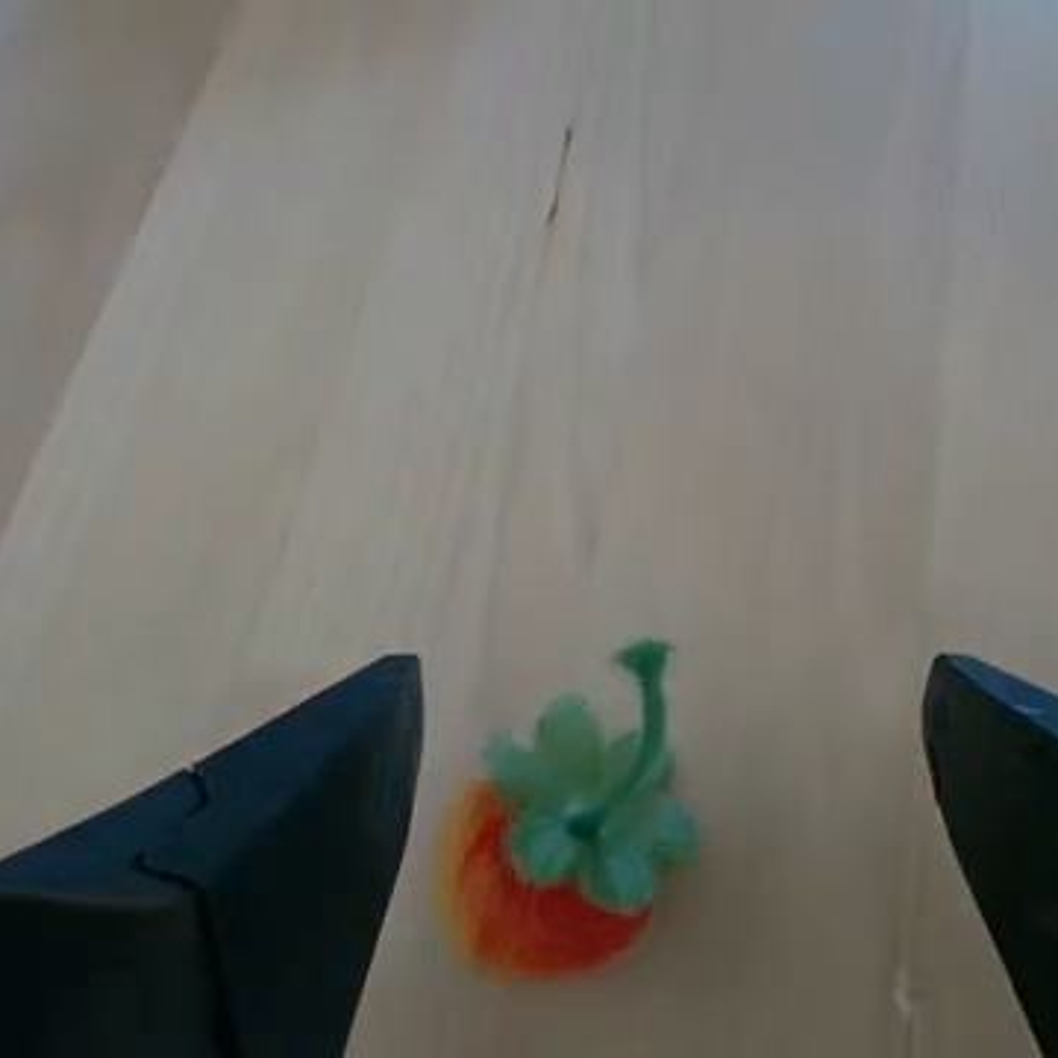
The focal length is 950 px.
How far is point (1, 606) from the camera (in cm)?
14.3
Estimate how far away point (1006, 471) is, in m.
0.14
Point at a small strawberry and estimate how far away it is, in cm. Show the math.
Pixel: (568, 827)
Edges: (546, 713), (587, 968)
Apparent span = sqrt((587 - 546)**2 + (968 - 713)**2) = 258 px
True span ~ 3.2 cm
Distance from the camera = focal length * true span / apparent span = 950 * 3.2 / 258 = 11.8 cm
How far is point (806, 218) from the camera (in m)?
0.16
